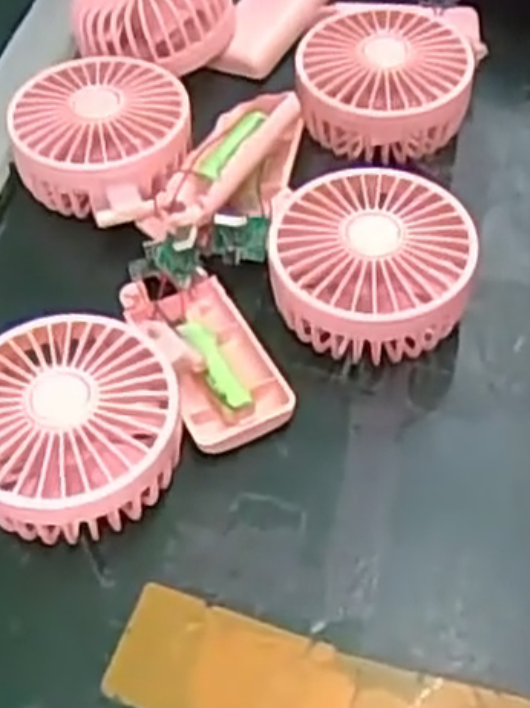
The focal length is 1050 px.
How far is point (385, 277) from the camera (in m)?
0.443
